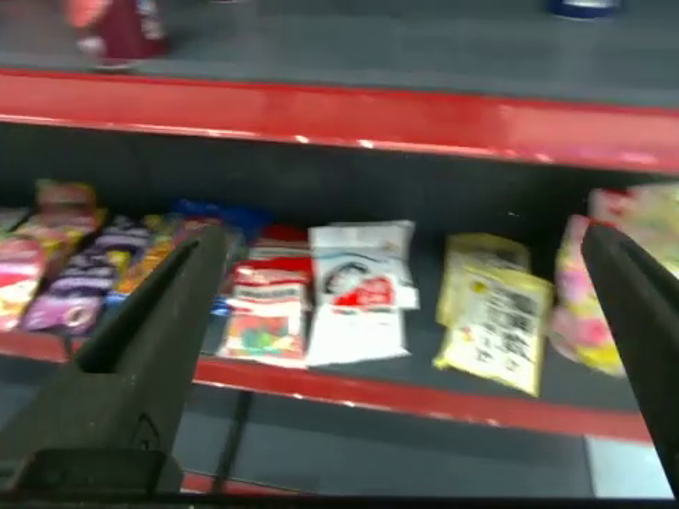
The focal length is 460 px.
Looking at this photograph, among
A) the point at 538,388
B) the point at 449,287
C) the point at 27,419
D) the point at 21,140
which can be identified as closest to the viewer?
the point at 27,419

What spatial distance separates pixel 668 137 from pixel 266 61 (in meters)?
0.29

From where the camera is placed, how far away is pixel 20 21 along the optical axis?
0.47m

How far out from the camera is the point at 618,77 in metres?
0.32

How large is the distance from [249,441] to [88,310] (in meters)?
0.45

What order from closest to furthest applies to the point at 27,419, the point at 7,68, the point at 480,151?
the point at 27,419, the point at 480,151, the point at 7,68

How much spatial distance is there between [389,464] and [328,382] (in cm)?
39.6

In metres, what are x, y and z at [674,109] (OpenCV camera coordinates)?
(0.215, -0.093, 0.285)

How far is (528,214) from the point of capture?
2.397ft

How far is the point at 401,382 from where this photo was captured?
0.62 metres

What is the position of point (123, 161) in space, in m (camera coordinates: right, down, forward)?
(-0.373, -0.161, 0.833)

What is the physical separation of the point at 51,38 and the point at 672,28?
0.54 meters

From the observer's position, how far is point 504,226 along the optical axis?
29.89 inches

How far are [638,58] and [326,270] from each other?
468mm

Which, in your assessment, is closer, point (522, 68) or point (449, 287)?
point (522, 68)

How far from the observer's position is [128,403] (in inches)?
3.04

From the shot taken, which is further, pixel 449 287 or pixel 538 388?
pixel 449 287

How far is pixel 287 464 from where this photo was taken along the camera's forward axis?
94.6 cm

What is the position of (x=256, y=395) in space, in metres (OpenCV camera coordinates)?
(-0.181, 0.315, 1.049)

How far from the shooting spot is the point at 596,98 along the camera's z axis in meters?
0.30

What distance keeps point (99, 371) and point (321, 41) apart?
363mm

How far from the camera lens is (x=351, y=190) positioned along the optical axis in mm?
770

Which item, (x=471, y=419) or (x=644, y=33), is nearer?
(x=644, y=33)
